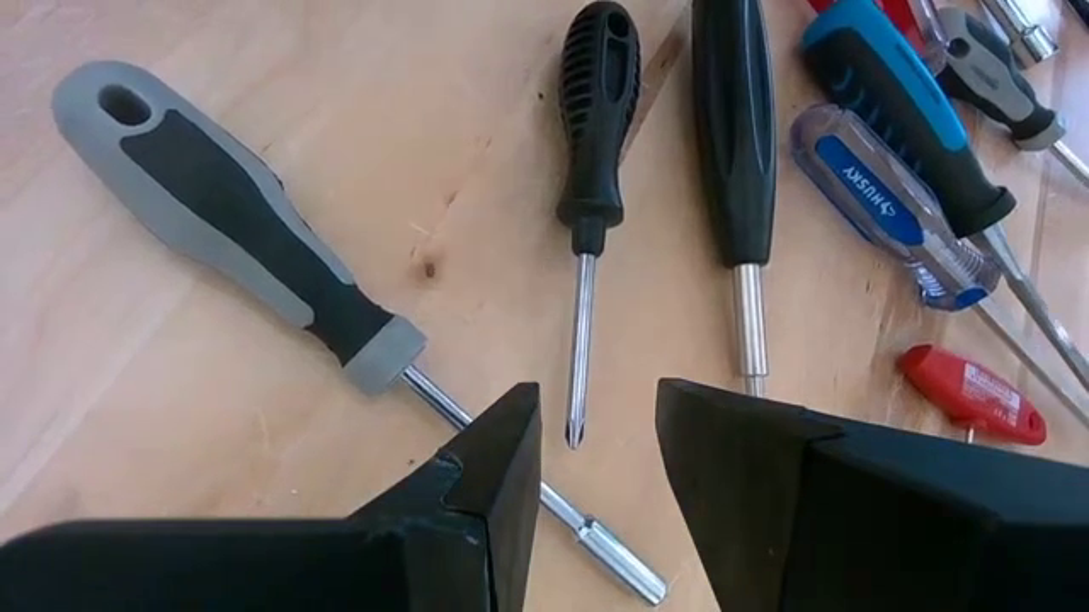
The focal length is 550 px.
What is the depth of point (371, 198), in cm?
16.9
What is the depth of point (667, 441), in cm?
10.1
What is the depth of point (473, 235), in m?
0.179
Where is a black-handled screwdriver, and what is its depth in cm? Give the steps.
Pixel: (732, 60)
Edge pixels: (707, 199), (773, 195)
Size in the image = √((773 - 707)² + (199 - 195)²) = 66 px
True size ≈ 2.4 cm
Depth = focal length × true size / size in the image = 550 × 2.4 / 66 = 20.0 cm
